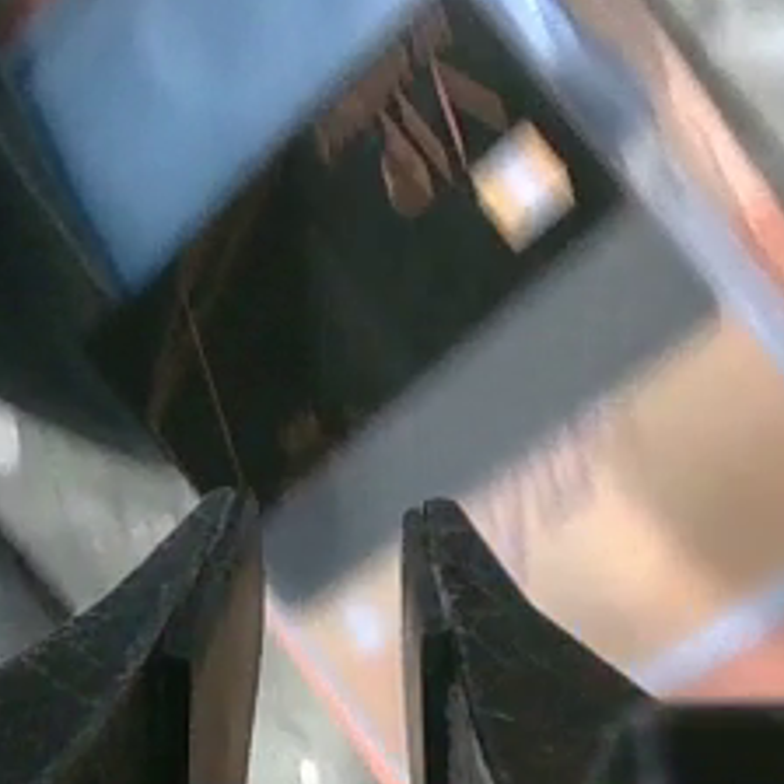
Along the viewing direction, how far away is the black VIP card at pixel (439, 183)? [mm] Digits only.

179

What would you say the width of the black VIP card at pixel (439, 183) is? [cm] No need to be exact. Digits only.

4

